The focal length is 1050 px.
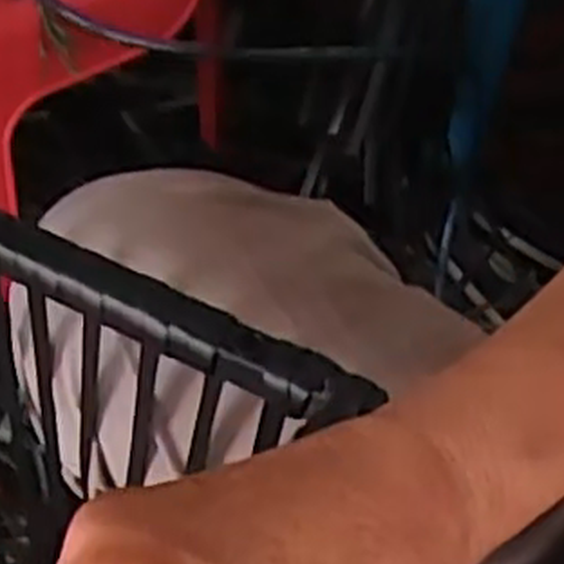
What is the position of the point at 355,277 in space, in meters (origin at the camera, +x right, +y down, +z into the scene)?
(0.030, -0.001, 0.437)

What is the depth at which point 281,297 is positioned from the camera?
40.9cm

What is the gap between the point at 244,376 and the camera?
346 mm

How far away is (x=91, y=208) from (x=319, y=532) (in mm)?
236

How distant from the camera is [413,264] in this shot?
3.243 ft

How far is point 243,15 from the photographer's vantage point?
1.13 m

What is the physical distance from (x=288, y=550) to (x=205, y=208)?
0.720 ft

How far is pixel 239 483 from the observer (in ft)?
0.81

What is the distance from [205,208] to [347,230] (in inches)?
3.07

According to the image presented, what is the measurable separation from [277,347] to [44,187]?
0.75m

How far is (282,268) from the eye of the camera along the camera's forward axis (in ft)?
1.36

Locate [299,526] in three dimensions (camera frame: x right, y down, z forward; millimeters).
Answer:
(4, 56, 234)

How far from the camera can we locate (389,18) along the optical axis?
0.79 metres

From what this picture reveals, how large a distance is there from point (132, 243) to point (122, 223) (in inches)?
0.47

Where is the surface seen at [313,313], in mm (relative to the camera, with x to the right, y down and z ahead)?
(12, 13, 411)

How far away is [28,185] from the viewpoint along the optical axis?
1037 mm

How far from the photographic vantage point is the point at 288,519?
235 millimetres
